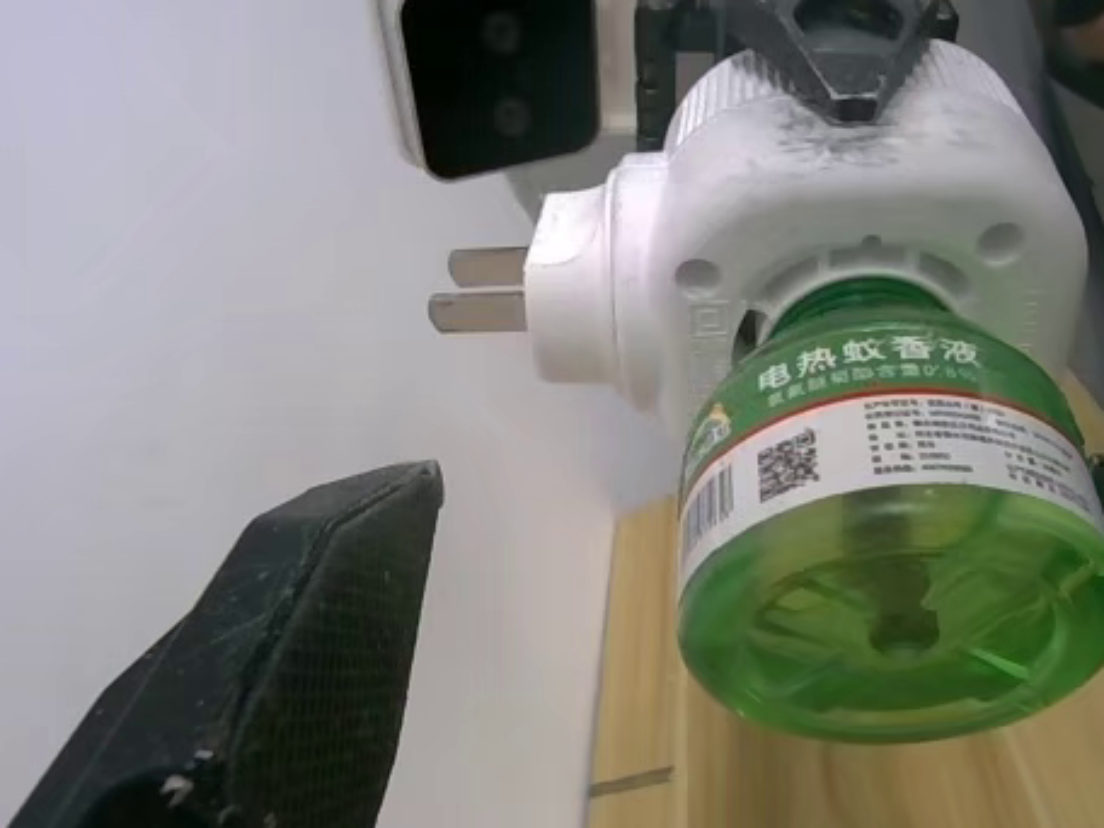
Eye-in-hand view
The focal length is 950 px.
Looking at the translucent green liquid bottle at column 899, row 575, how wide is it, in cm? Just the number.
3.8

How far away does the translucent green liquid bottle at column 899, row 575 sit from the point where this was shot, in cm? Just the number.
8.4

